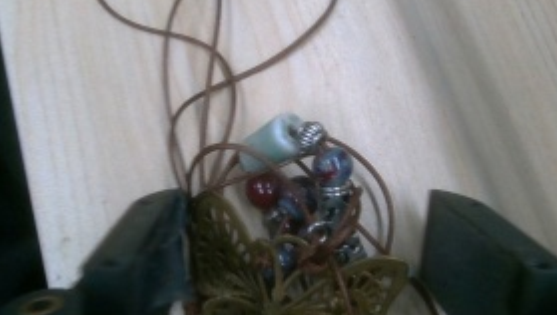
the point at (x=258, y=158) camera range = 9.5 cm
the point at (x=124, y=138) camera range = 11.1 cm
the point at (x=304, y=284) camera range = 9.3 cm
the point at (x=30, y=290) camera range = 18.0 cm
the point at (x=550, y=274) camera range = 6.2 cm
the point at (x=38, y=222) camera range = 10.5 cm
